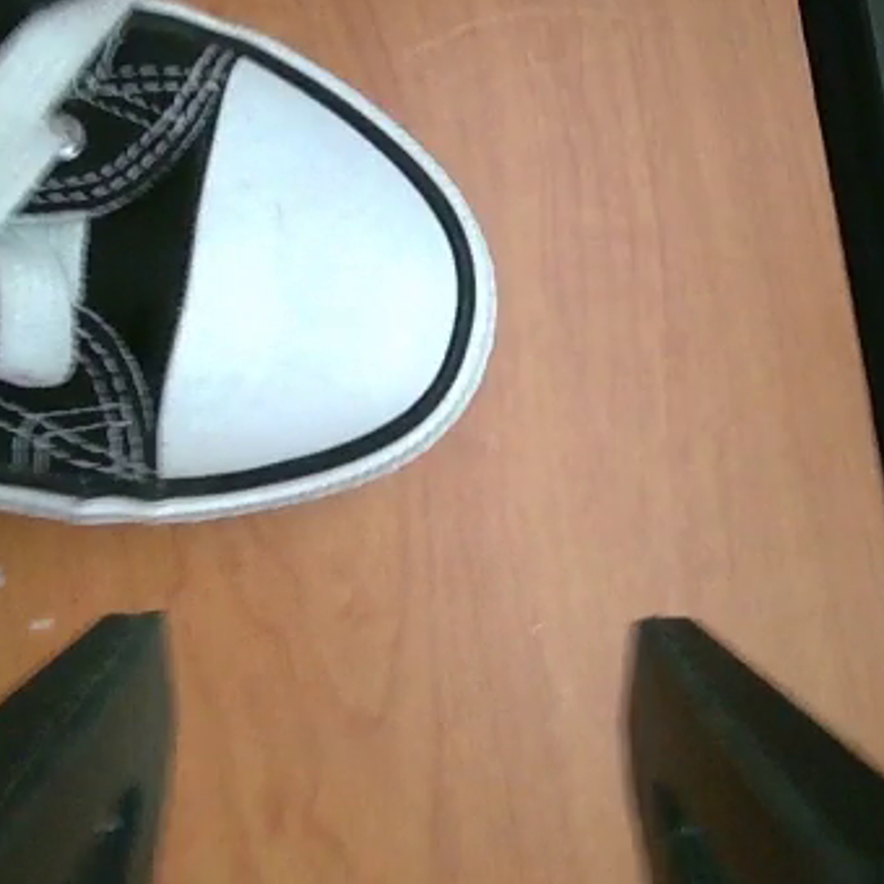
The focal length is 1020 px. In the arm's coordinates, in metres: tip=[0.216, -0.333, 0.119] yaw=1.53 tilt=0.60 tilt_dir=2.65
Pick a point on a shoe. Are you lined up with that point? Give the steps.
Shoe: pixel (71, 253)
Where the gripper would land, going straight down: (246, 544)
Offset right in the picture ~ -0.033 m
Offset up in the picture ~ 0.049 m
Picture right, in the arm's axes = (cos(yaw), sin(yaw)) = (cos(1.53), sin(1.53)) = (0.041, 0.999)
Picture up, in the arm's axes = (-sin(yaw), cos(yaw)) = (-0.999, 0.041)
Move = offset right * picture right + offset up * picture up = -0.033 * (0.041, 0.999) + 0.049 * (-0.999, 0.041) = (-0.050, -0.031) m
Target = tip + move = (0.216, -0.333) + (-0.050, -0.031) = (0.166, -0.364) m
Length of the move = sqrt((-0.050)**2 + (-0.031)**2) = 0.059 m
Lined up (within 0.02 m)? 0.059 >= 0.02, so no
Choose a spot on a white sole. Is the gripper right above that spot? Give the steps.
White sole: pixel (393, 456)
Where the gripper would land, going straight down: (246, 544)
Offset right in the picture ~ 0.019 m
Offset up in the picture ~ 0.018 m
Picture right, in the arm's axes = (cos(yaw), sin(yaw)) = (cos(1.53), sin(1.53)) = (0.041, 0.999)
Picture up, in the arm's axes = (-sin(yaw), cos(yaw)) = (-0.999, 0.041)
Move = offset right * picture right + offset up * picture up = 0.019 * (0.041, 0.999) + 0.018 * (-0.999, 0.041) = (-0.017, 0.020) m
Target = tip + move = (0.216, -0.333) + (-0.017, 0.020) = (0.199, -0.313) m
Length of the move = sqrt((-0.017)**2 + 0.020**2) = 0.026 m
Lined up (within 0.02 m)? 0.026 >= 0.02, so no
